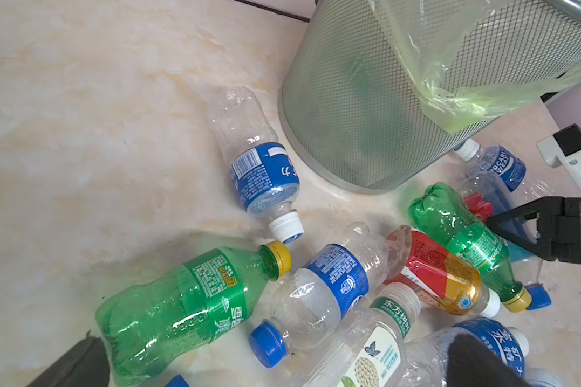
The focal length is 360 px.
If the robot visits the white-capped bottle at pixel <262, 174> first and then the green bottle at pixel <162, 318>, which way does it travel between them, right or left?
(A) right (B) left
B
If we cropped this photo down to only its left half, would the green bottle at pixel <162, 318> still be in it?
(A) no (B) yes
B
